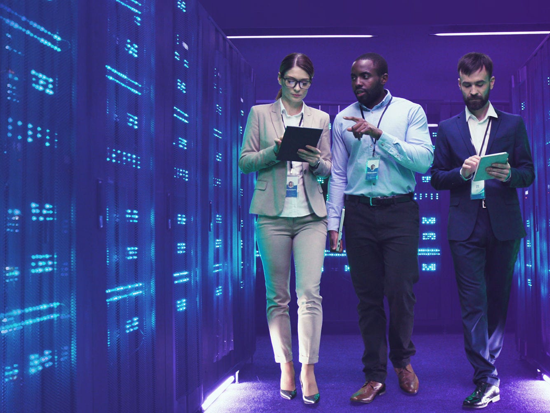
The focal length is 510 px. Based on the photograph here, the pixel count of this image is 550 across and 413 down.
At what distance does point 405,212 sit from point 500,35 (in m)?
3.30

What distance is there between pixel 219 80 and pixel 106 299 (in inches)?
67.3

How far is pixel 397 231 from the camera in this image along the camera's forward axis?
96.8 inches

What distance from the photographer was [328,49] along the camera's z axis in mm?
5024

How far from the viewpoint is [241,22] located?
4255mm

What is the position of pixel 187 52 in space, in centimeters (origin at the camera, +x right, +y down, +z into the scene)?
(-40, -70, 231)

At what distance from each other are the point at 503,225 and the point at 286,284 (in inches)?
42.6

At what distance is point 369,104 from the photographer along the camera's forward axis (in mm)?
2587

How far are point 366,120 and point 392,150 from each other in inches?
8.4

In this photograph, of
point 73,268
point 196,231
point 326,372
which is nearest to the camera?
point 73,268

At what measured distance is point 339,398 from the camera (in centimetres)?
252

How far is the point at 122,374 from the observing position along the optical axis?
164cm

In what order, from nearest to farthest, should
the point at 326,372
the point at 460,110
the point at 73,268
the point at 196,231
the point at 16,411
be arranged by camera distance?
1. the point at 16,411
2. the point at 73,268
3. the point at 196,231
4. the point at 326,372
5. the point at 460,110

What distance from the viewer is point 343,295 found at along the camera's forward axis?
4.52m

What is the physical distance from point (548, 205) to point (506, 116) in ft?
2.28

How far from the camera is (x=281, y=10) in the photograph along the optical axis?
13.5ft

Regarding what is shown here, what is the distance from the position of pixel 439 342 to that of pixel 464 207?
2007 millimetres

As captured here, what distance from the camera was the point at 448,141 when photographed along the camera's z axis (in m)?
2.60

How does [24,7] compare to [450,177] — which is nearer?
[24,7]

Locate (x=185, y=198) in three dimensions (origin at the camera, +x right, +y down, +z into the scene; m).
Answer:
(-0.40, -0.04, 2.26)

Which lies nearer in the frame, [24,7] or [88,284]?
[24,7]

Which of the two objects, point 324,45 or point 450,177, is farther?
point 324,45

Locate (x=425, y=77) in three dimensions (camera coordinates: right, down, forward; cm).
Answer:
(153, -132, 512)
